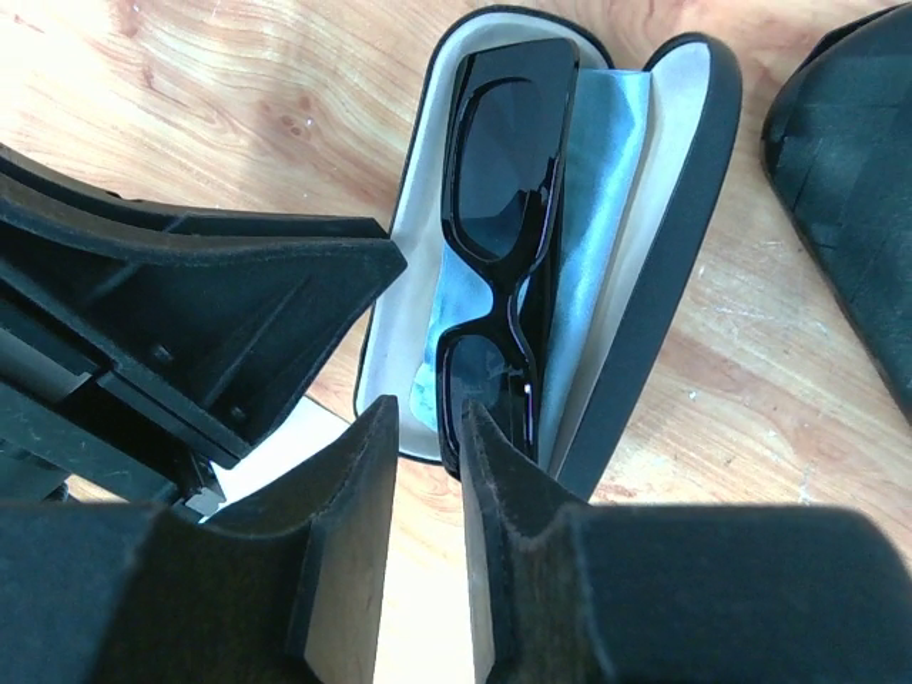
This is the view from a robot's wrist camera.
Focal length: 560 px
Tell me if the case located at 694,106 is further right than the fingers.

yes

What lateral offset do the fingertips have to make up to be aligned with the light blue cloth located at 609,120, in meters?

0.052 m right

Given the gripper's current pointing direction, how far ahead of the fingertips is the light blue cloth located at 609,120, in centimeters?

approx. 7.0 cm

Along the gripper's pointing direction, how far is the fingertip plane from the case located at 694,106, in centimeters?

approx. 3.6 cm

